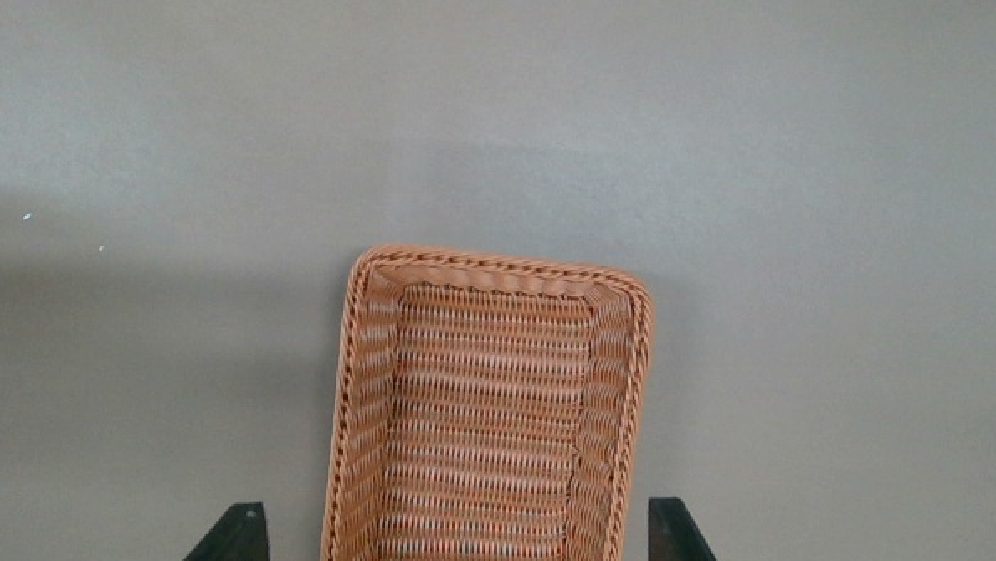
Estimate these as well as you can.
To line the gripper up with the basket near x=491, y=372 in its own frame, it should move 0.006 m to the right and 0.072 m down.
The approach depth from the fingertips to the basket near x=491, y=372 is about 0.400 m.
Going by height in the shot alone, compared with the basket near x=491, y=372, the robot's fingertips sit lower.
